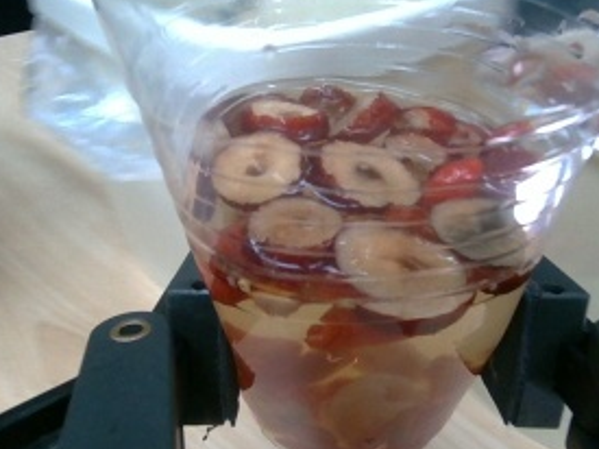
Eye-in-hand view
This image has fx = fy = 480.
Q1. How much distance lies between the spot at pixel (31, 208) and the spot at pixel (5, 181), point to point, in cm? Roughly is fine. Leave out the unit.
A1. 4

Q2. How much distance lies between the spot at pixel (306, 334) and the spot at pixel (412, 413), point to point, in cm? Roughly is fine. Leave out the unit.
A2. 3

Q3. How much distance lies between the spot at pixel (29, 243) and the spot at pixel (432, 345), point to point, in cm? Roughly is fine. Leave out the unit.
A3. 27

Q4. please estimate depth for the spot at pixel (5, 181)
In cm, please. Roughly is fine. Leave out the unit.
A4. 32

Q5. Does the camera see the spot at pixel (29, 243) at a greater distance than the spot at pixel (410, 290)? Reply YES or NO.
A5. YES

